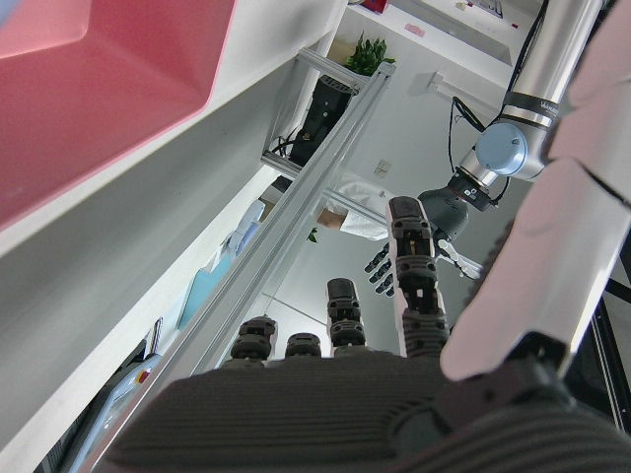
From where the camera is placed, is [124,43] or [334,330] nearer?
[334,330]

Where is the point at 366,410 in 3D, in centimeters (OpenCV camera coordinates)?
(0.9, 2.9, 7.9)

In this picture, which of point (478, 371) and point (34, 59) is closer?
point (478, 371)

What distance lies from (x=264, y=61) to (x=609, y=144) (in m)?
0.78

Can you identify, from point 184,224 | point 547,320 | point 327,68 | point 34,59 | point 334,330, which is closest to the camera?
point 547,320

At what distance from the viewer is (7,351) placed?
46.2cm

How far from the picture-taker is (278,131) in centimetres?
114.0

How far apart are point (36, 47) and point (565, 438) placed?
35.9 cm

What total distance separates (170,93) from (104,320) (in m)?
0.44

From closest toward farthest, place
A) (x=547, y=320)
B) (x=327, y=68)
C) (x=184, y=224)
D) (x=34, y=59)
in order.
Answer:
(x=547, y=320), (x=34, y=59), (x=184, y=224), (x=327, y=68)

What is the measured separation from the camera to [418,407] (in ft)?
0.25

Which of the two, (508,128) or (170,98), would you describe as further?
(508,128)

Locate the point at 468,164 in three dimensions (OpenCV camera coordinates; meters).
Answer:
(0.268, -0.134, 0.807)

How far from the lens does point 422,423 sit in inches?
2.90

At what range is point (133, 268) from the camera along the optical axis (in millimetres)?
678

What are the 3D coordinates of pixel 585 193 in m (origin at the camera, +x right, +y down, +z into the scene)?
(0.043, -0.008, 0.074)

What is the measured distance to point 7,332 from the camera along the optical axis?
0.45 meters

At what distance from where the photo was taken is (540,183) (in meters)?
0.08

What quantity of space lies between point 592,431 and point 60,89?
1.154ft

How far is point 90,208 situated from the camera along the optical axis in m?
0.48

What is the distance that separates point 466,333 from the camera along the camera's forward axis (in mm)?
79

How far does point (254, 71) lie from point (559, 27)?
1.587 feet

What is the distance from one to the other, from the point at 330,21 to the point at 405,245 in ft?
3.33
